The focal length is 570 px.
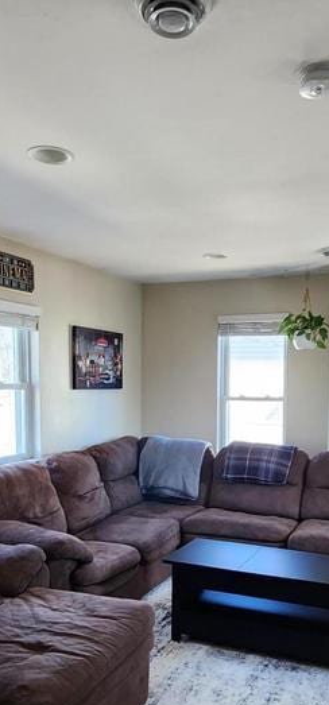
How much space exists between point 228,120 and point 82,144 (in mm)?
602

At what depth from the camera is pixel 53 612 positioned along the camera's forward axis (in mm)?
2308

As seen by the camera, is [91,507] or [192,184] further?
[91,507]

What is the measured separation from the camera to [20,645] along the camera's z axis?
2.03 m

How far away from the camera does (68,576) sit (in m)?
3.06

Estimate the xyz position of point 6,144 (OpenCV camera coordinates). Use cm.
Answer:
(-61, -79, 247)

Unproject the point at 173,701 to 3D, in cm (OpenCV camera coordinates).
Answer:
(3, 158, 238)

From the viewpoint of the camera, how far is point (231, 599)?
10.1ft

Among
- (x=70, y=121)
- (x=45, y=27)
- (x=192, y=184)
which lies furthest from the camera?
(x=192, y=184)

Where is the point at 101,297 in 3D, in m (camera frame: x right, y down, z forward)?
(-0.51, -0.42, 5.00)

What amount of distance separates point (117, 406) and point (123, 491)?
0.91 metres

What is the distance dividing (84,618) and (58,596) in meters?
0.30

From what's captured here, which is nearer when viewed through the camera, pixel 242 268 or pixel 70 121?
pixel 70 121

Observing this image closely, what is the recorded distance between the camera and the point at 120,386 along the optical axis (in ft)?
17.2

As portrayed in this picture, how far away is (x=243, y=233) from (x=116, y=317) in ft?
6.06

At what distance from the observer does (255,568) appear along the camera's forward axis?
9.40 feet

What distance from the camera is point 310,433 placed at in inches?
191

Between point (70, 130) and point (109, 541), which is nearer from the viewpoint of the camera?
point (70, 130)

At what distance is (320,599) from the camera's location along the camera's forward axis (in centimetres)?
269

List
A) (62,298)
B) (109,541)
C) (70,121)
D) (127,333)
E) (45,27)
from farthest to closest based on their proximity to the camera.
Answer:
(127,333) > (62,298) > (109,541) > (70,121) > (45,27)

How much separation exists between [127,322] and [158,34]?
12.6ft

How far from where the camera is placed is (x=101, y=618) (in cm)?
226

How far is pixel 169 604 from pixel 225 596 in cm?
56
